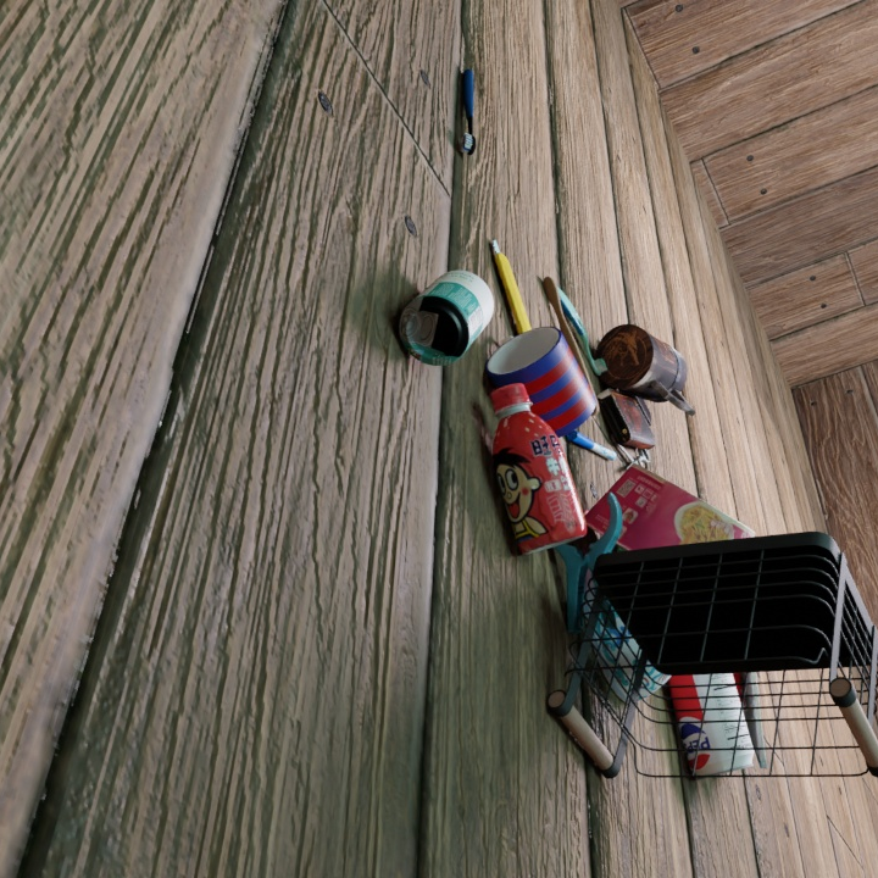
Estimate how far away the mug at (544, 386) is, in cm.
102.0
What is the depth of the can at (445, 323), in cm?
87.1
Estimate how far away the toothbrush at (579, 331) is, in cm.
132.3
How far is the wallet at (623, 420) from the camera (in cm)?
137.8
